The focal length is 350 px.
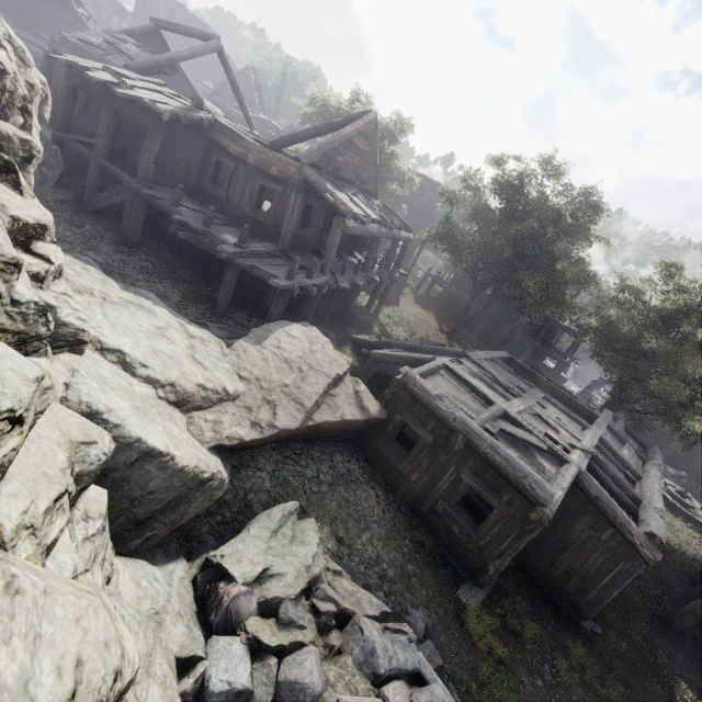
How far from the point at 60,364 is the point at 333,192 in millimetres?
10330

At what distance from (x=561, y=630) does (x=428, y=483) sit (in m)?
4.80

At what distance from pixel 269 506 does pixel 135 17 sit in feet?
215

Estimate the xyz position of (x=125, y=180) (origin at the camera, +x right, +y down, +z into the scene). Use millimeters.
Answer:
(-8027, -6074, 12500)

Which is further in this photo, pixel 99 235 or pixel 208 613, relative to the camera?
pixel 99 235

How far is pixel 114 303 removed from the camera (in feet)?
25.0

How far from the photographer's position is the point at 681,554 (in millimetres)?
15570

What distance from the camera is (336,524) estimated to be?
8.02 meters

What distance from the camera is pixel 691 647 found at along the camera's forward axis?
35.8 ft

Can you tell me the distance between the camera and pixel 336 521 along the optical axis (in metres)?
8.09

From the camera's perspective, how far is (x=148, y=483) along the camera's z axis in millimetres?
4914

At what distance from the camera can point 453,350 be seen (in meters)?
13.6

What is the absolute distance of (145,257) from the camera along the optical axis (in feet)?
44.3

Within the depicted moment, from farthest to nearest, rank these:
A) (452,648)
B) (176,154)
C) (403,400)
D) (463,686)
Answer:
(176,154) → (403,400) → (452,648) → (463,686)

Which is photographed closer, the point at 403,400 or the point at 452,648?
the point at 452,648

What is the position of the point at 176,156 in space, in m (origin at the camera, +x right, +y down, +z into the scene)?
(-7.29, -8.11, 14.62)

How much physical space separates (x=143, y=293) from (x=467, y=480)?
9671 millimetres

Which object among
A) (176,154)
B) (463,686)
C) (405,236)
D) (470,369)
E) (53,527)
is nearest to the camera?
(53,527)

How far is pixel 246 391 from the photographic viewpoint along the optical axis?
756 centimetres

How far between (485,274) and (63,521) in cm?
2341

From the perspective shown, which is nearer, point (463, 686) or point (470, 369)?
point (463, 686)

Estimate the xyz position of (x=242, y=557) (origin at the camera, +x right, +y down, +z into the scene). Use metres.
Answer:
(-1.68, 3.21, 5.45)

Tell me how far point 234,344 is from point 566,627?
439 inches
